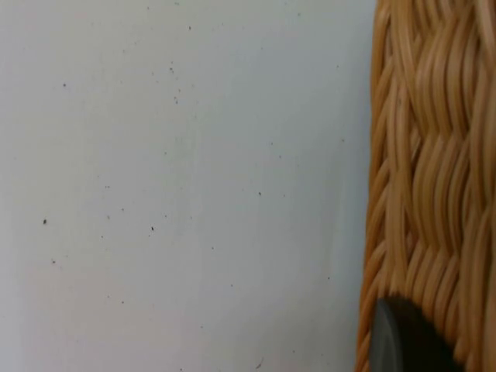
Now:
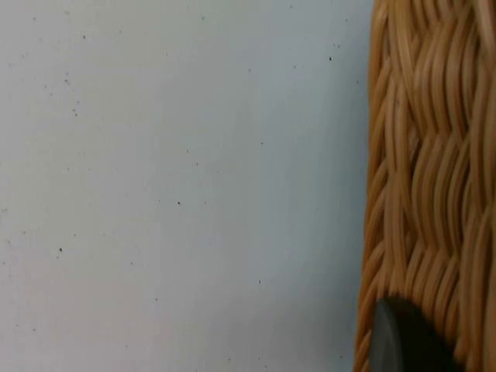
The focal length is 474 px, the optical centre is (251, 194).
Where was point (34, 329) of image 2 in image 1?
[124, 302]
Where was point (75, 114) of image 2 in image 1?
[177, 101]
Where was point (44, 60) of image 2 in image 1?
[154, 49]
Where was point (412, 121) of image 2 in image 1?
moved
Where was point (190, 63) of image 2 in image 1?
[284, 57]
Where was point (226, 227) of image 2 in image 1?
[303, 221]
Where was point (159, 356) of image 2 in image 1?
[231, 340]
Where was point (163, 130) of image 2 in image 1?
[254, 122]
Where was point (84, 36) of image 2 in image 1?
[190, 27]
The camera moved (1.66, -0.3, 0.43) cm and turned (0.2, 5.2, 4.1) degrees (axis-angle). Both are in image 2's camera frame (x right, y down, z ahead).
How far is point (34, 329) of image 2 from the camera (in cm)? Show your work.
Match in image 1: (124, 302)
Lens distortion: small
Without the rotation = (124, 302) rotated by (-0.2, -5.2, -4.1) degrees = (85, 317)
Shift in x = 85 - 34 = 51 px
Pixels from centre = 85 - 251 = -166 px
Depth = (focal length * move right - pixels from centre * move ahead) / shift = (474 * 1.66 - (-166) * 0.43) / 51 = (786.84 - (-71.38)) / 51 = 858.22 / 51 = 16.8 cm
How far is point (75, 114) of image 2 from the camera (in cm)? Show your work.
Match in image 1: (177, 101)
Lens distortion: small
Without the rotation = (177, 101) rotated by (-0.2, -5.2, -4.1) degrees = (126, 108)
Shift in x = 126 - 75 = 51 px
Pixels from centre = 126 - 251 = -125 px
Depth = (focal length * move right - pixels from centre * move ahead) / shift = (474 * 1.66 - (-125) * 0.43) / 51 = (786.84 - (-53.75)) / 51 = 840.59 / 51 = 16.5 cm
